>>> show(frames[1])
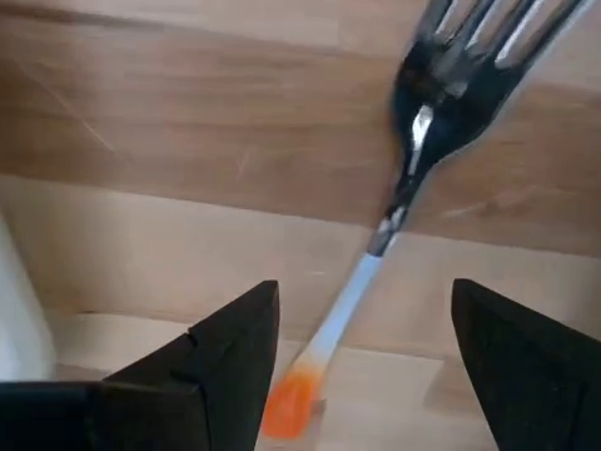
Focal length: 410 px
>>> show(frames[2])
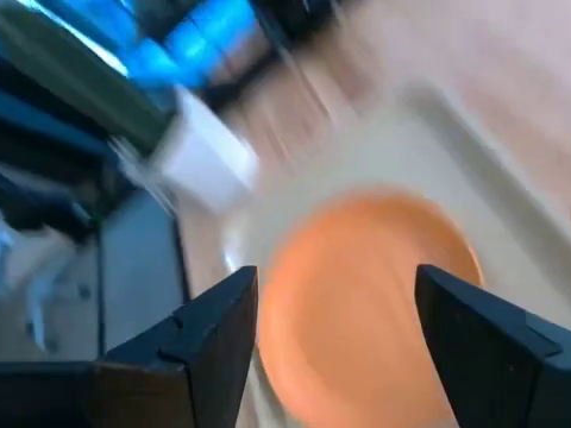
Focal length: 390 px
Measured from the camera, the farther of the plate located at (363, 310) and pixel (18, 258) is pixel (18, 258).
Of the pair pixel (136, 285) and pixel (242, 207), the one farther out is pixel (136, 285).
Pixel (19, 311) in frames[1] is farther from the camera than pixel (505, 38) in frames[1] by 2.4 inches.
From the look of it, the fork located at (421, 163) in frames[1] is 3.8 inches from the camera.
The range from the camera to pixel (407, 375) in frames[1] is 5.9 inches.
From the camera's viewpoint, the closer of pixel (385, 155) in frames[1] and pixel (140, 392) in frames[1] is pixel (140, 392) in frames[1].
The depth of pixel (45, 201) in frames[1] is 4.5 inches.
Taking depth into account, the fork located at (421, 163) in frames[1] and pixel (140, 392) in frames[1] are 3.1 inches apart.
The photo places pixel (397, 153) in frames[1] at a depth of 3.8 inches.
